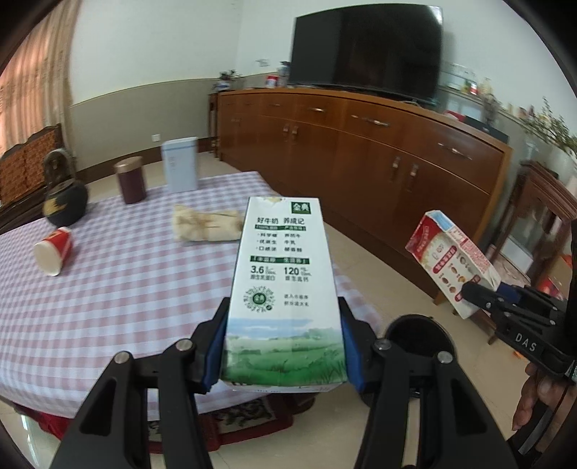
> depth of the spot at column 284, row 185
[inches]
Somewhere near 59 inches.
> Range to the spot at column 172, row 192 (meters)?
Depth: 0.48 meters.
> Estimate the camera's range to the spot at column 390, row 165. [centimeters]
Close to 84 centimeters.
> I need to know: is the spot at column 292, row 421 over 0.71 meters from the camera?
No.
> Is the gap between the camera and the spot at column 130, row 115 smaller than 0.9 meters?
No.
